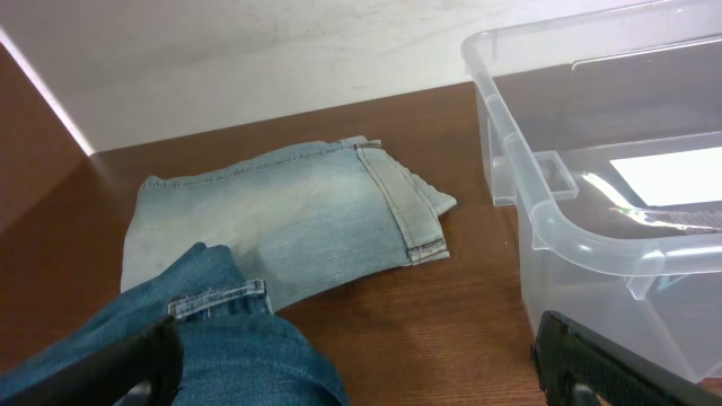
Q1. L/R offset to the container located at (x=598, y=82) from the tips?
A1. right 0.213 m

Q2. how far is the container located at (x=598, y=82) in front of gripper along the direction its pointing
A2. 0.274 m

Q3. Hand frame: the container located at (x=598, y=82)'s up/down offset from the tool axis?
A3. up 0.026 m

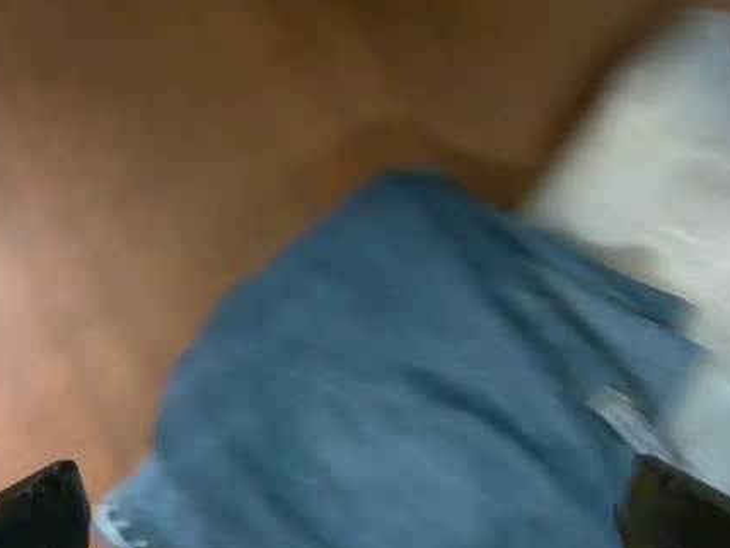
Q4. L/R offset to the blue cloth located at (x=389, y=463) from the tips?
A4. right 0.013 m

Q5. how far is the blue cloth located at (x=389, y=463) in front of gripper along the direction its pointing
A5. 0.120 m

